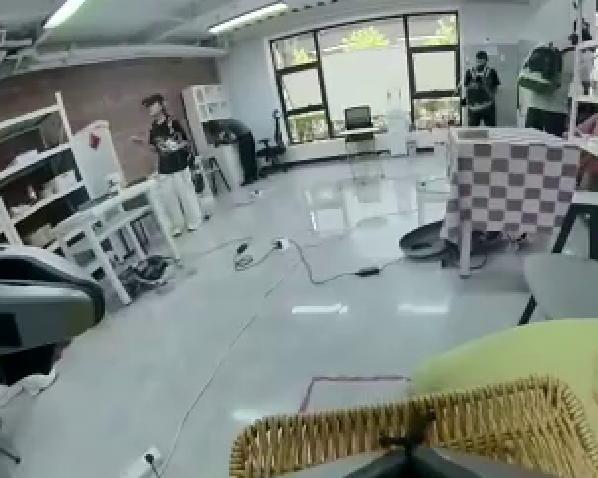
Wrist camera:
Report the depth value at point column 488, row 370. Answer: 242 mm
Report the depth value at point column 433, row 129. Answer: 4687 mm
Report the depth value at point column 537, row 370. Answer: 215 mm
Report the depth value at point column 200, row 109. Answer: 5174 mm
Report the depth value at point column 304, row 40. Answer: 4980 mm
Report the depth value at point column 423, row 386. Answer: 257 mm
